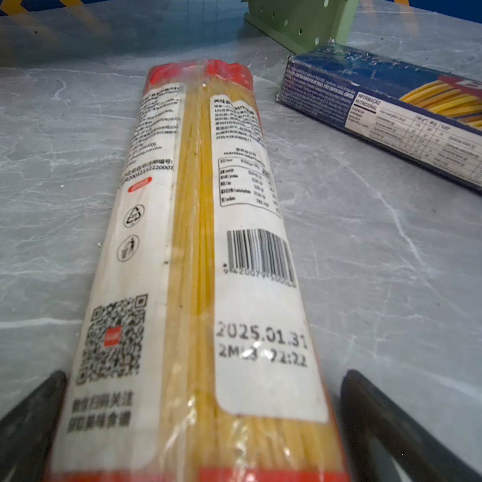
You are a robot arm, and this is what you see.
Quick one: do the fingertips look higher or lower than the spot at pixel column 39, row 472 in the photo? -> higher
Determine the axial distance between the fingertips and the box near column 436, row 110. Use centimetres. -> 11.2cm
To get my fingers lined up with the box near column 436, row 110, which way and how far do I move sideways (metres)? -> right: 0.137m
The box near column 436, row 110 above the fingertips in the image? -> yes
